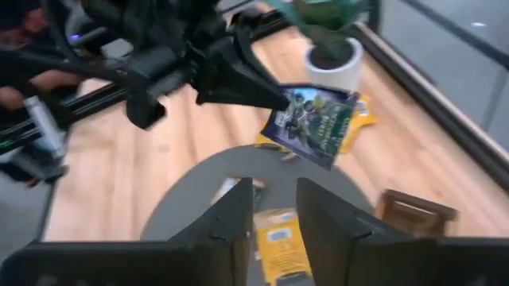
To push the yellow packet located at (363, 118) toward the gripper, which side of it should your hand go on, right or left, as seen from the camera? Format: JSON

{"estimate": "right"}

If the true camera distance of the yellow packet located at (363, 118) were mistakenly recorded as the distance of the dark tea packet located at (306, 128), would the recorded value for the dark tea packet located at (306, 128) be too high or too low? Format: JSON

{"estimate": "too high"}

